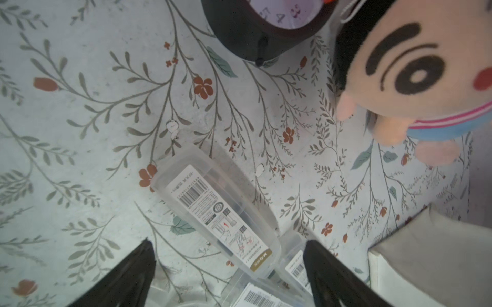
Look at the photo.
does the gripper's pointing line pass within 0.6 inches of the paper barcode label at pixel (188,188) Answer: No
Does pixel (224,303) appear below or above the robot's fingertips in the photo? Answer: Below
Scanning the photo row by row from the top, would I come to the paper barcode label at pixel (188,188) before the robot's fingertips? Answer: Yes
